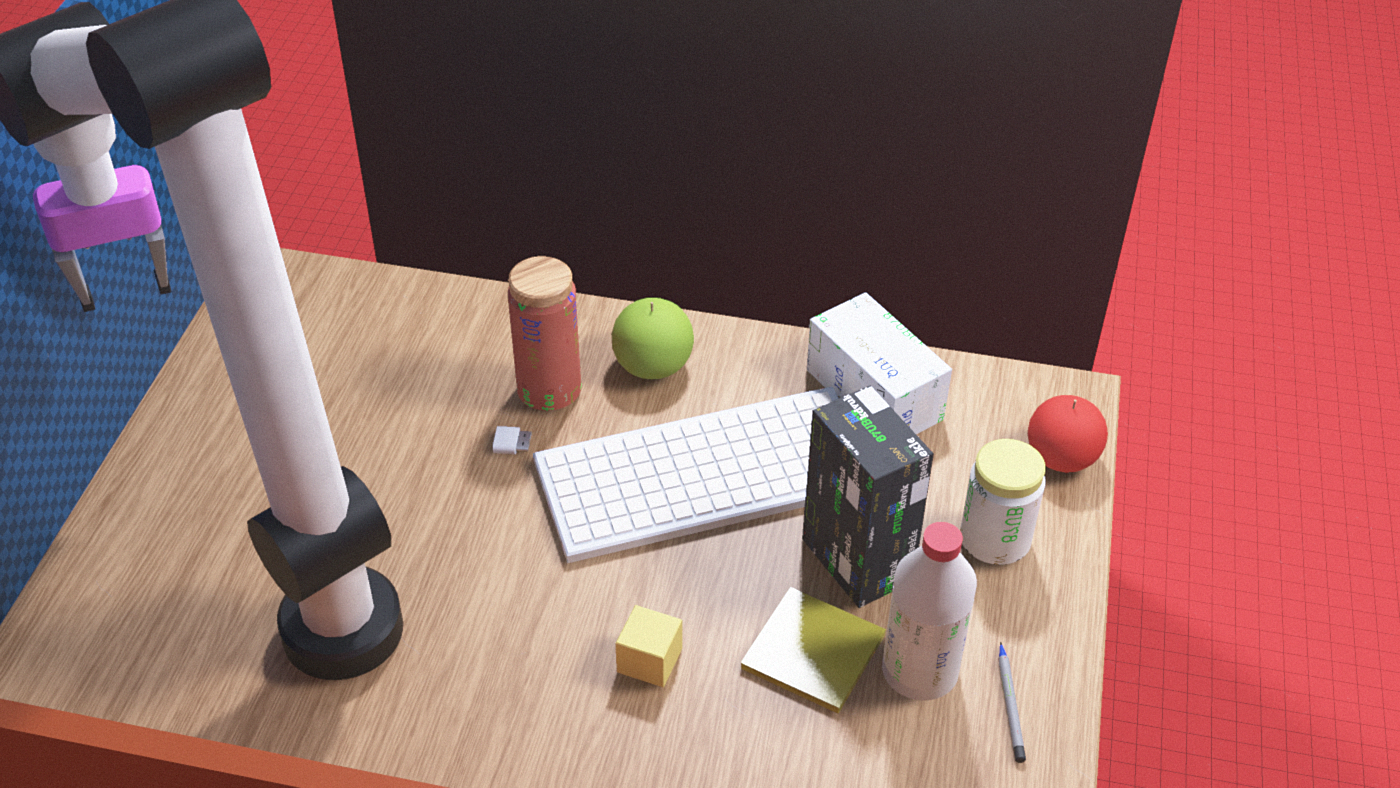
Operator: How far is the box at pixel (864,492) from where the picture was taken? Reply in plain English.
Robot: 1.38 metres.
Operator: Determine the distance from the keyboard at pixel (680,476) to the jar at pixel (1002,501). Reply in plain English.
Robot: 0.30 metres
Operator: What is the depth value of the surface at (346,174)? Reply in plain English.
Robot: Close to 2.96 metres.
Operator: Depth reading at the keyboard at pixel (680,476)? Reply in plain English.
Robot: I'd say 1.56 metres.
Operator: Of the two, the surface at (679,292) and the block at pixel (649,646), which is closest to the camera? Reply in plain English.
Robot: The block at pixel (649,646) sits closer.
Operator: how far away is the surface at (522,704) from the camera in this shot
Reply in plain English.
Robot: Estimated at 1.40 metres.
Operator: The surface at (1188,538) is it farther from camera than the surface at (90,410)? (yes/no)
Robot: Yes.
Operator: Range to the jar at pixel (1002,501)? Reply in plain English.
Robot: That's 1.45 metres.
